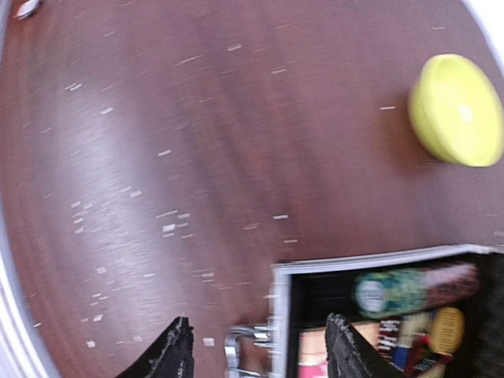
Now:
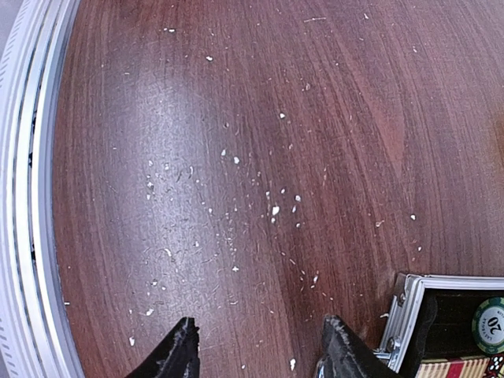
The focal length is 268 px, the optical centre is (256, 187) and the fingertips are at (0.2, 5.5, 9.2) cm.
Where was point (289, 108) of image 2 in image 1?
[169, 146]
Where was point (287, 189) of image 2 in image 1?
[176, 210]
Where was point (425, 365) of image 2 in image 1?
[307, 332]
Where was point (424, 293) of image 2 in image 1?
[292, 278]
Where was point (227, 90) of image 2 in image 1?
[123, 139]
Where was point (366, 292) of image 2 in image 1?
[252, 280]
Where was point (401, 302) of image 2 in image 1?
[274, 286]
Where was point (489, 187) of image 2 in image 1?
[357, 179]
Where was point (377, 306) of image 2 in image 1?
[264, 290]
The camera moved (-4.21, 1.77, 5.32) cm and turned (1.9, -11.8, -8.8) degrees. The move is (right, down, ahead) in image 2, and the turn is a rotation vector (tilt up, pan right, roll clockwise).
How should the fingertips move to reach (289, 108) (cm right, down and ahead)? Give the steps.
Match in image 1: (169, 146)
Lens distortion: too large to triangulate
Estimated depth ≈ 17.1 cm
Right of the camera ≈ 2.2 cm
Down from the camera ≈ -5.2 cm
From the fingertips = (right, down, depth) - fingertips = (2.2, -5.2, 17.1) - (0.2, 5.5, 9.2) = (2.0, -10.7, 7.9) cm
Would the fingertips close on that exact spot? no
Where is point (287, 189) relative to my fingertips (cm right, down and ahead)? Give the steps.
Match in image 1: (176, 210)
Lens distortion: small
Without the rotation = (176, 210) rotated by (-1.9, 11.8, 8.8) degrees = (230, 210)
Parallax in x = 230 - 287 = -57 px
Pixels from centre = 230 - 256 = -26 px
Depth = (focal length * move right - pixels from centre * move ahead) / parallax = (268 * (-4.21) - (-26) * 5.32) / (-57) = (-1128.28 - (-138.32)) / (-57) = -989.96 / (-57) = 17.4 cm
Right of the camera = (x - centre x) * depth / focal length = (287 - 256) * 17.4 / 268 = 2.0 cm
Down from the camera = (y - centre y) * depth / focal length = (189 - 187) * 17.4 / 268 = 0.1 cm
From the fingertips = (right, down, depth) - fingertips = (2.0, 0.1, 17.4) - (0.2, 5.5, 9.2) = (1.8, -5.4, 8.2) cm
Would the fingertips close on that exact spot? no
